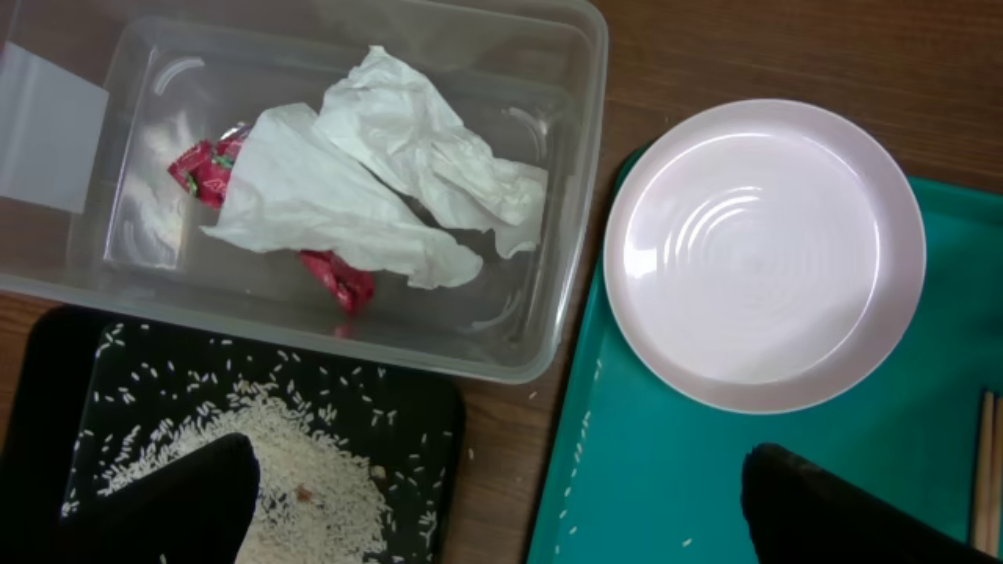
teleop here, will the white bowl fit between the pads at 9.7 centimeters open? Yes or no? no
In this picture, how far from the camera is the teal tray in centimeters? roughly 32.1 centimeters
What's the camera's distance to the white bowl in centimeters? roughly 32.1 centimeters
